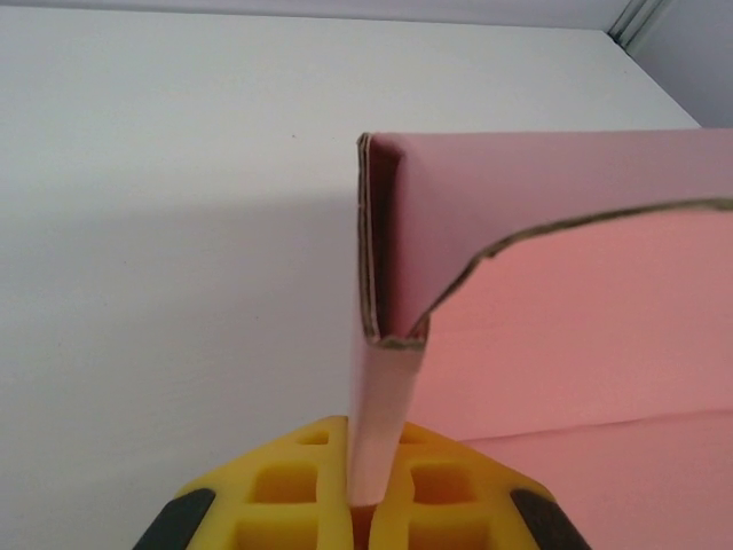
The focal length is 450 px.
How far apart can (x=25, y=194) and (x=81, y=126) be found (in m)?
0.07

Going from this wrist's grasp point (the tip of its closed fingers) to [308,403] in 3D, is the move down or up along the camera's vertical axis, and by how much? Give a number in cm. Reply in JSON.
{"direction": "down", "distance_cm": 3.5}

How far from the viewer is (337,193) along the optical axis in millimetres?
331

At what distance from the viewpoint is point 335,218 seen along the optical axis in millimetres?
318

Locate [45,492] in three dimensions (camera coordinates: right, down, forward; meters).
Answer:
(-0.137, 0.093, 0.191)

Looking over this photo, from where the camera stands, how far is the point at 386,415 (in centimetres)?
5.5

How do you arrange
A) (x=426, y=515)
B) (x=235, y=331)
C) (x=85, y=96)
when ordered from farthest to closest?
1. (x=85, y=96)
2. (x=235, y=331)
3. (x=426, y=515)

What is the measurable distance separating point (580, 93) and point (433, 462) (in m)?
0.56

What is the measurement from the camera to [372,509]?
0.197 ft

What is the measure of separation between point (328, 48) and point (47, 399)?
1.221ft

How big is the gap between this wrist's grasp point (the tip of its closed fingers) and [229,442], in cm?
15.2

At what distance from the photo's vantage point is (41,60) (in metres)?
0.33

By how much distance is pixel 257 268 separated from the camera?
278mm

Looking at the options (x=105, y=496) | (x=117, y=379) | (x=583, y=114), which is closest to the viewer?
(x=105, y=496)

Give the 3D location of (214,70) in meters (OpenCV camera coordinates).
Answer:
(-0.123, -0.170, 0.371)

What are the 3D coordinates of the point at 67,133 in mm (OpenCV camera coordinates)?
(-198, -94, 297)

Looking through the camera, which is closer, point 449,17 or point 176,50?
point 176,50

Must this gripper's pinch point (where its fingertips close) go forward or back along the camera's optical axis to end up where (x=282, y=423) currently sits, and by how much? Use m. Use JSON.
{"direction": "forward", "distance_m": 0.139}

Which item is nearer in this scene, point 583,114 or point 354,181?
point 354,181

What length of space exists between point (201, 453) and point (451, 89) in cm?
39.5

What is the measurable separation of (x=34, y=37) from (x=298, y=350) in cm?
31.7

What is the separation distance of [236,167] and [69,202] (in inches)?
4.17

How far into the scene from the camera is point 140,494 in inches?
7.86

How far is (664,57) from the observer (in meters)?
0.66

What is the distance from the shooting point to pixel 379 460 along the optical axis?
0.199 feet

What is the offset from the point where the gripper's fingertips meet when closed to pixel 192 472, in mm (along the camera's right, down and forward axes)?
(-82, 58, 117)

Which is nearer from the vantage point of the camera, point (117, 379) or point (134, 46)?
point (117, 379)
